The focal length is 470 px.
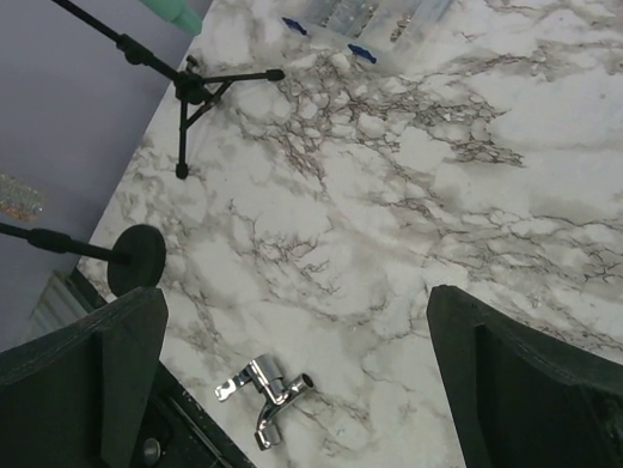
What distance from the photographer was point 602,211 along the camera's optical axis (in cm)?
36.1

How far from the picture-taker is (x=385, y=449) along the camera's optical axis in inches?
16.00

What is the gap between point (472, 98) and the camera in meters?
0.446

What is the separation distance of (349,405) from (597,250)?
0.248m

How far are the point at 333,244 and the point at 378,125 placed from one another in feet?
0.445

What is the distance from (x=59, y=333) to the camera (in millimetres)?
101

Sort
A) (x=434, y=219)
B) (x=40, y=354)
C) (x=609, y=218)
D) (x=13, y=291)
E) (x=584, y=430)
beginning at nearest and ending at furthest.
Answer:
(x=584, y=430) < (x=40, y=354) < (x=609, y=218) < (x=434, y=219) < (x=13, y=291)

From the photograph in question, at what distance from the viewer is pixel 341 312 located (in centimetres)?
46.5

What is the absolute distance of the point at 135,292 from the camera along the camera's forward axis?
13.1 centimetres

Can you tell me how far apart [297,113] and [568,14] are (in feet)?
0.970

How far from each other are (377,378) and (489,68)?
310 millimetres

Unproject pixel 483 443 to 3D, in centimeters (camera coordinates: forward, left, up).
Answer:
(10.3, -3.8, -4.7)

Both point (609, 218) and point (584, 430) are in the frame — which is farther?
point (609, 218)

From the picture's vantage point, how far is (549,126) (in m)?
0.399

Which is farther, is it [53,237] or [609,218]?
[53,237]

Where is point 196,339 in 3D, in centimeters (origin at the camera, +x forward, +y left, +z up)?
(56.3, 13.7, -12.6)

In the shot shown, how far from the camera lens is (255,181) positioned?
0.575 metres

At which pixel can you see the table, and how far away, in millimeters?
[300,351], 479 millimeters
